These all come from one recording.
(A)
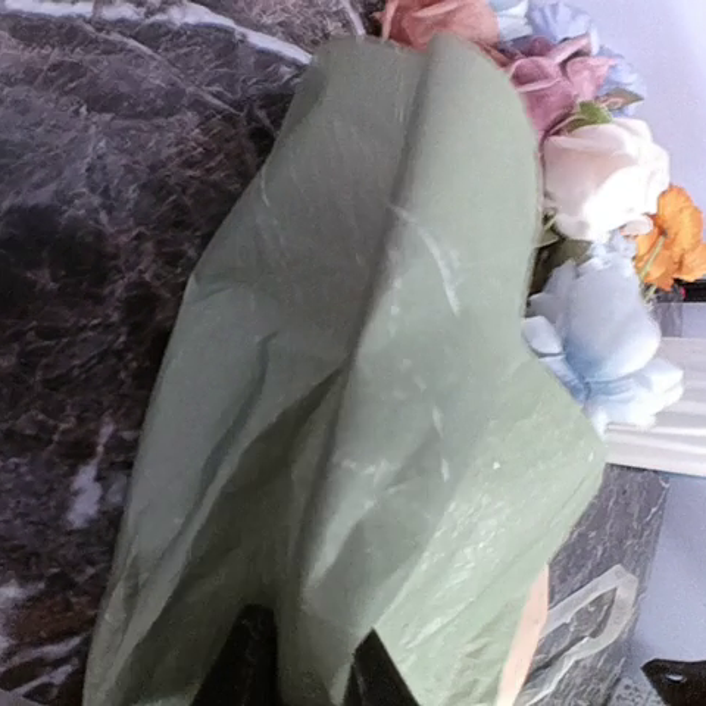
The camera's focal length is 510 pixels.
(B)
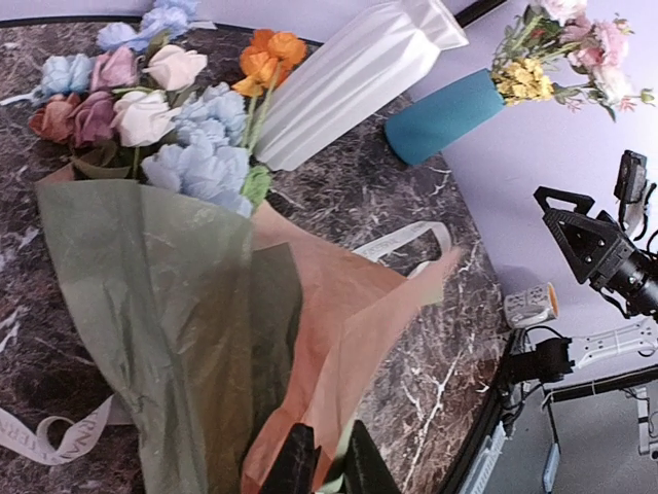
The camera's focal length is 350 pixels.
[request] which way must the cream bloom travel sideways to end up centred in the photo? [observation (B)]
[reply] right
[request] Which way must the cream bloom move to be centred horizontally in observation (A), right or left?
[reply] left
